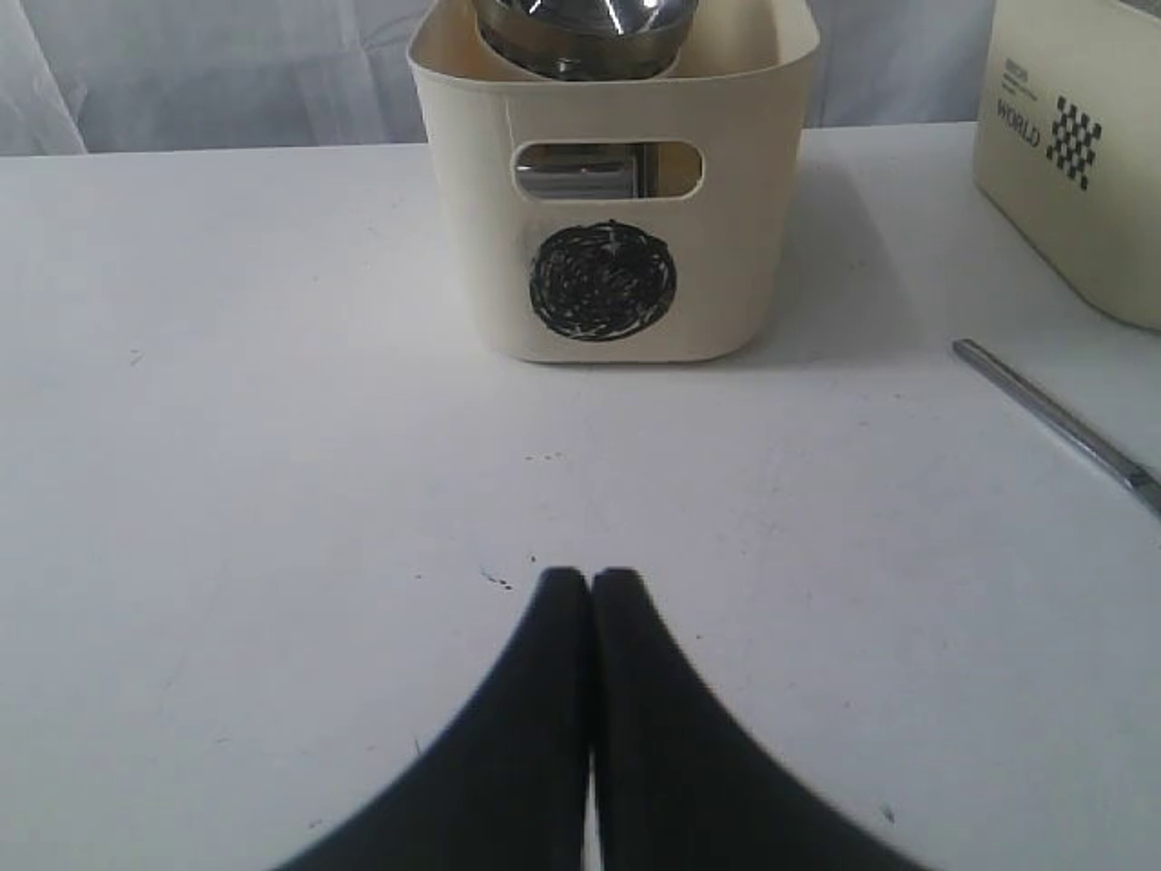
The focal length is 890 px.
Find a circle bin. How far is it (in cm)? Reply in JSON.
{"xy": [663, 276], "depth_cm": 40.5}
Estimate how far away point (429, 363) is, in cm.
45.2
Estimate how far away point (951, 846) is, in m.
0.245
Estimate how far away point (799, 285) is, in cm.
50.2
